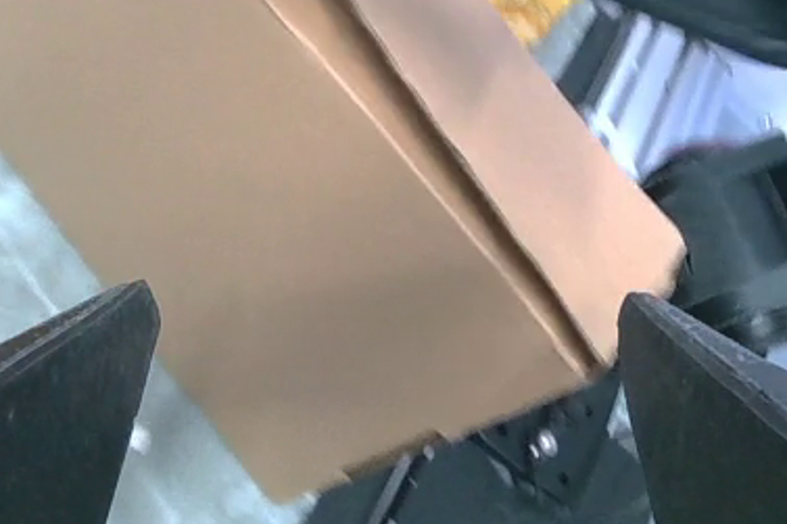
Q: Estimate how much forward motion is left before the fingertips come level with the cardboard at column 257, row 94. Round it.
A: 7 cm.
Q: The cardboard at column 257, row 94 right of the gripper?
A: No.
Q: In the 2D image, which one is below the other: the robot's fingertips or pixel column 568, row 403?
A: Pixel column 568, row 403.
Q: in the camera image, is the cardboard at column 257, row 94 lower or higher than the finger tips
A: Higher.
